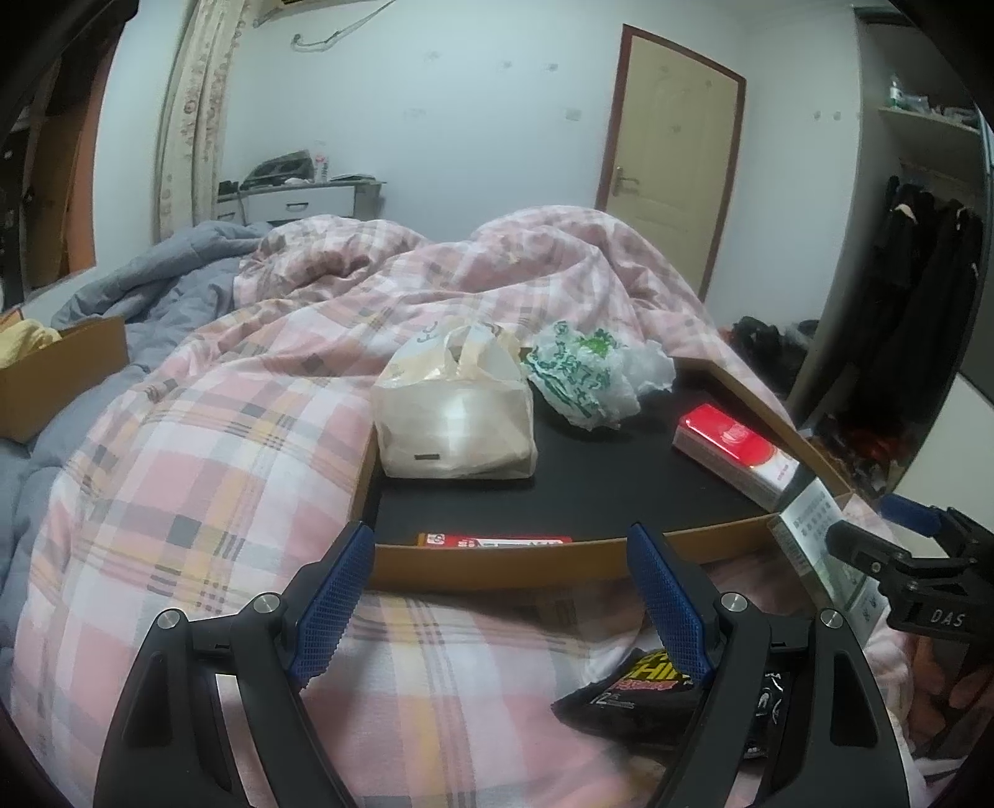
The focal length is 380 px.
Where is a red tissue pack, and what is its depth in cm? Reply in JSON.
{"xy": [736, 451], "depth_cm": 21.2}
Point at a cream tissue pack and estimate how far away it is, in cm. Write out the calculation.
Location: (456, 411)
Endpoints: (373, 397), (532, 397)
Size in pixels = 532 - 373 = 159 px
Actual size ≈ 8.3 cm
Depth = focal length · actual size / size in pixels = 380 · 8.3 / 159 = 19.8 cm
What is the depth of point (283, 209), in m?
1.282
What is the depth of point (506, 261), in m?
0.480
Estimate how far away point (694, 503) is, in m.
0.206
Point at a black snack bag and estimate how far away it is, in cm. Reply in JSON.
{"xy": [653, 690], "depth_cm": 10.4}
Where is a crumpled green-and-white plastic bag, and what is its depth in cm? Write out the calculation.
Location: (588, 371)
Endpoints: (585, 428), (607, 332)
Size in pixels = √((607 - 585)² + (428 - 332)²) = 98 px
Actual size ≈ 6.8 cm
Depth = focal length · actual size / size in pixels = 380 · 6.8 / 98 = 26.4 cm
